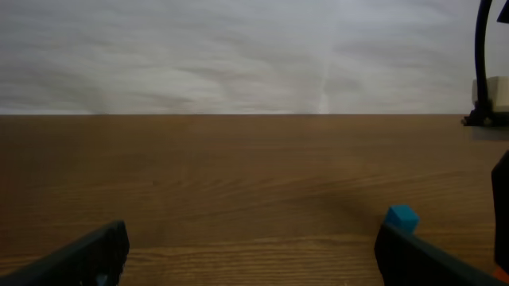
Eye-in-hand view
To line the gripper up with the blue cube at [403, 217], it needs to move 7.2in to the right.
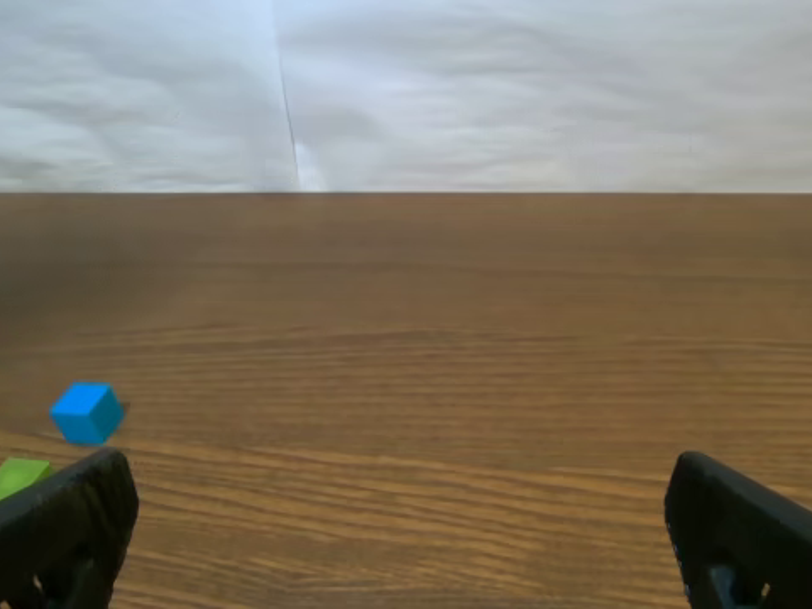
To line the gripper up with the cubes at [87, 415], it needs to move 7.5in to the left.
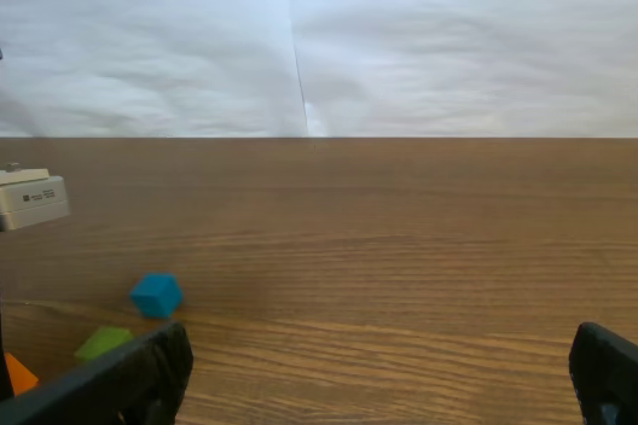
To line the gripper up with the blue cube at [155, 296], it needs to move 7.5in to the left.
